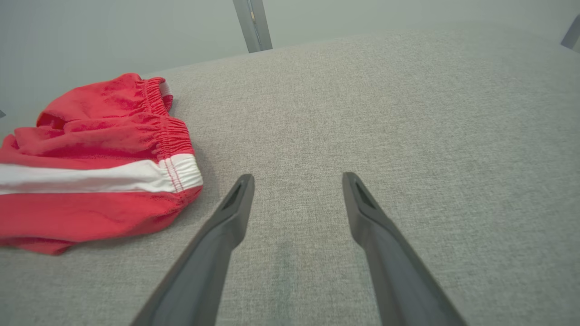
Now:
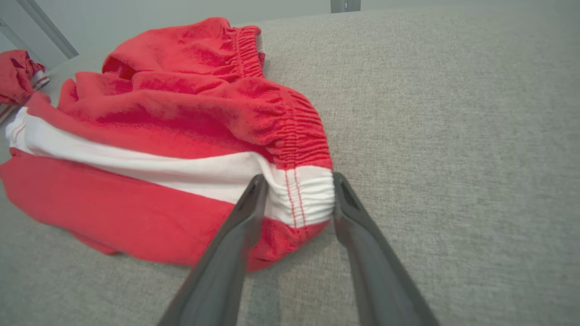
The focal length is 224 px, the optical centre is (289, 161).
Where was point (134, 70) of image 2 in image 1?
[64, 121]
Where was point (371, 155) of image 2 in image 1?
[239, 151]
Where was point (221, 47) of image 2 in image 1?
[135, 95]
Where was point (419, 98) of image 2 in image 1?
[273, 112]
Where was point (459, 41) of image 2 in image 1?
[308, 70]
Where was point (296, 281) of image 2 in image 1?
[186, 234]
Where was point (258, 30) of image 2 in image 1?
[162, 79]
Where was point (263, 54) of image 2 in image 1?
[170, 96]
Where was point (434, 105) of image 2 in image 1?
[281, 114]
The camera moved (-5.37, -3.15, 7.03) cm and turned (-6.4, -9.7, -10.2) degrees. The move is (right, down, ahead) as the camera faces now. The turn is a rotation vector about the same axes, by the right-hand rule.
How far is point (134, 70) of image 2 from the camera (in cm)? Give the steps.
Match in image 1: (64, 121)
Lens distortion: too large to triangulate
Depth by eye ≈ 18.6 cm
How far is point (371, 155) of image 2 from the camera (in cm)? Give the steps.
Match in image 1: (239, 151)
Lens distortion: small
Without the rotation = (239, 151) rotated by (6.4, 9.7, 10.2) degrees = (282, 121)
Disparity in x = 282 − 371 = -89 px
Pixels from centre = 282 − 289 = -7 px
Depth = (focal length × move right − pixels from centre × move ahead) / disparity = (224 × (-5.37) − (-7) × 7.03) / (-89) = (-1202.88 − (-49.21)) / (-89) = -1153.67 / (-89) = 13.0 cm
